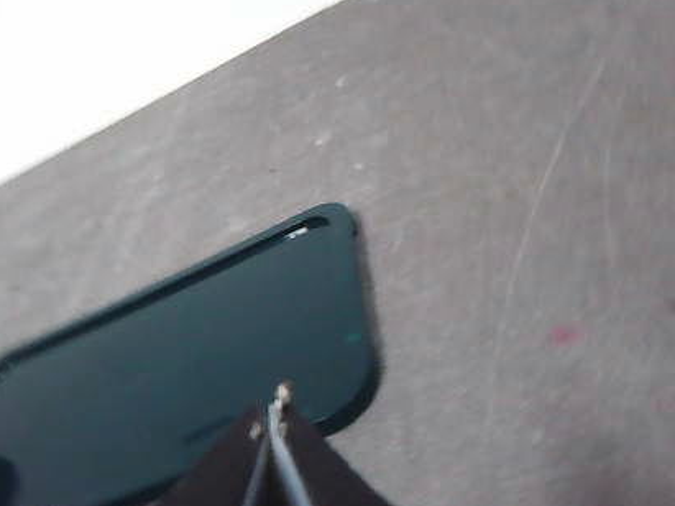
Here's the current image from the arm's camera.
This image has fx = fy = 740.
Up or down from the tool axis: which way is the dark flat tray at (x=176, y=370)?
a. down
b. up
a.
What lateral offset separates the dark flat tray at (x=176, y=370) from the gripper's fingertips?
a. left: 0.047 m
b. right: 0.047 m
a.
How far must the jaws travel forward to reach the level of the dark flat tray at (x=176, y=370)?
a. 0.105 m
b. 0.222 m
b.
